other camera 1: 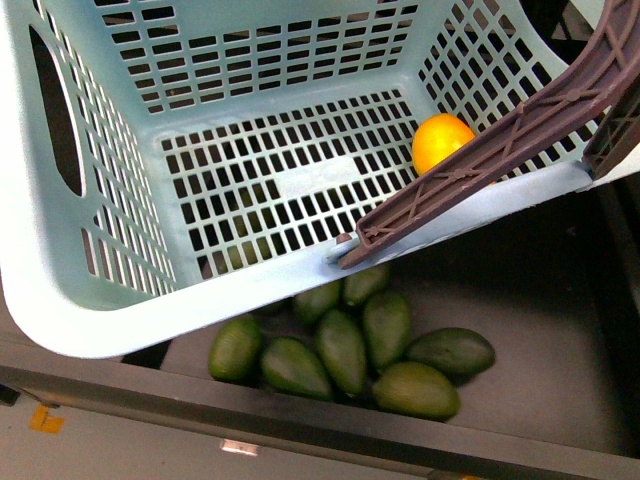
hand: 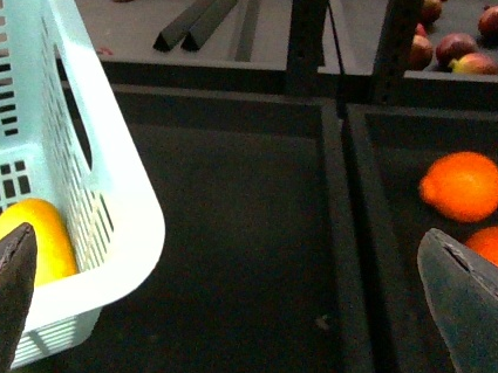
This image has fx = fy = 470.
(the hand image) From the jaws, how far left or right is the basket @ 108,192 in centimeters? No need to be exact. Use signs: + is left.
5
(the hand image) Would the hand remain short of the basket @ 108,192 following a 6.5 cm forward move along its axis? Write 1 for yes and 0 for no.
1
